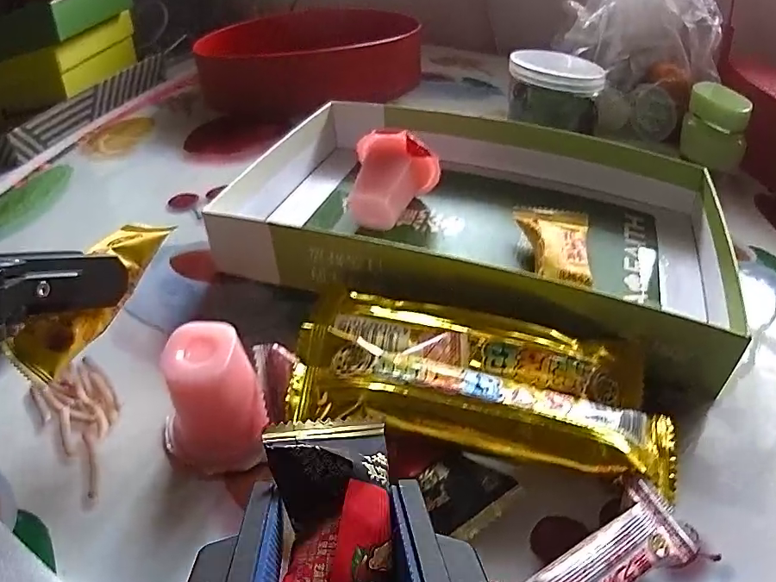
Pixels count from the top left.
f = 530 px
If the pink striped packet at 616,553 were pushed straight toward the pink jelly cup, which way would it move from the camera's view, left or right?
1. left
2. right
1

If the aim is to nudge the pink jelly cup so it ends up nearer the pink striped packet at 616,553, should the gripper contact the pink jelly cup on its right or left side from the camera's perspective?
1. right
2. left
2

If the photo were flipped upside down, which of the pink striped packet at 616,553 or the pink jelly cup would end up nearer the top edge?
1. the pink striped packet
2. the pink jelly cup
1

